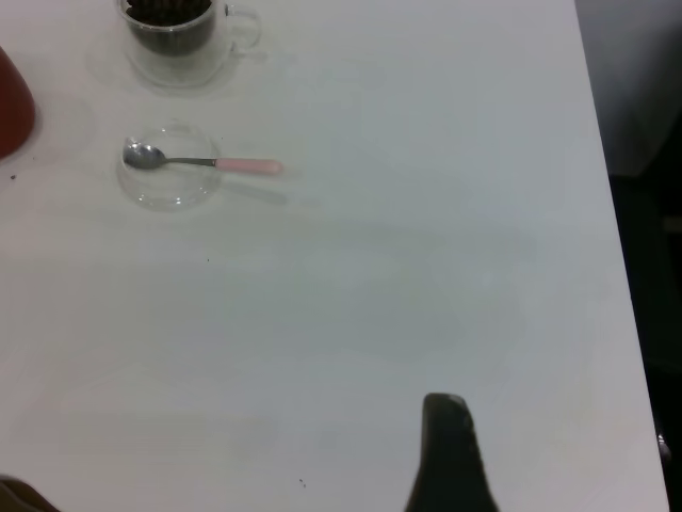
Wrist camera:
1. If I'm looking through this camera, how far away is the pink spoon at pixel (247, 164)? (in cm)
56.7 centimeters
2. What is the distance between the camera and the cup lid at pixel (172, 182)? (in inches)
21.9 inches
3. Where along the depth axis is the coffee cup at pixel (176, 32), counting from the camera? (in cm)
55.6 centimeters
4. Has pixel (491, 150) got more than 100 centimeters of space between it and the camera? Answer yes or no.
no
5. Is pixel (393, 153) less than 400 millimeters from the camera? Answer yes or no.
no
